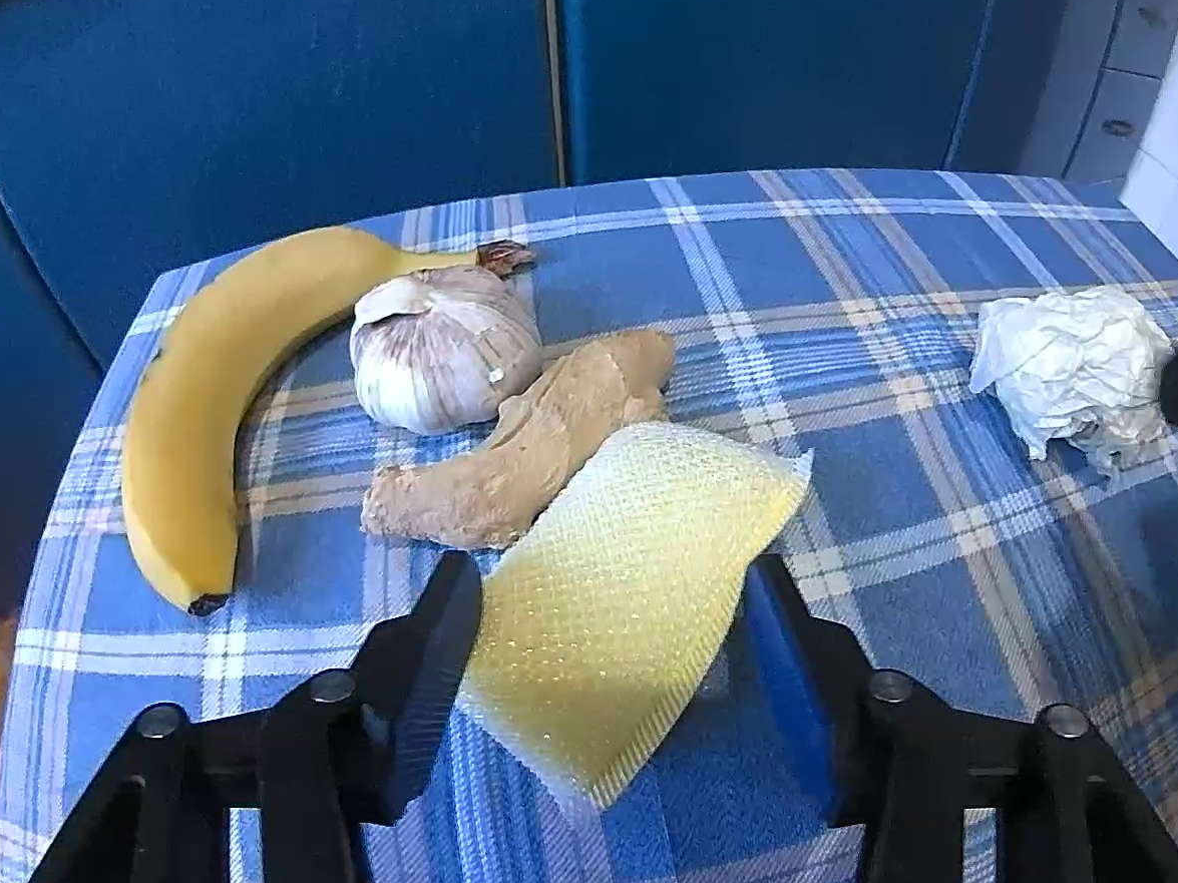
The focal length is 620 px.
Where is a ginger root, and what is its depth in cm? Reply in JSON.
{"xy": [483, 497], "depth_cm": 14.0}
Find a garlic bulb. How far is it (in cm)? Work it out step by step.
Location: (444, 343)
Edge pixels: (353, 362), (538, 336)
Span in pixels = √((538 - 353)² + (362 - 336)²) = 187 px
Real span ≈ 5.1 cm
Distance = focal length × real span / span in pixels = 620 × 5.1 / 187 = 16.9 cm
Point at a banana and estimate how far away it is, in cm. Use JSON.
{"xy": [283, 294], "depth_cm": 17.8}
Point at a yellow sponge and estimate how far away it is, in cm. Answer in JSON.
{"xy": [607, 614], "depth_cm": 11.6}
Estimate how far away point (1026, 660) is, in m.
0.121
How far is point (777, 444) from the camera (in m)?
0.166
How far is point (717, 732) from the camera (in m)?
0.118
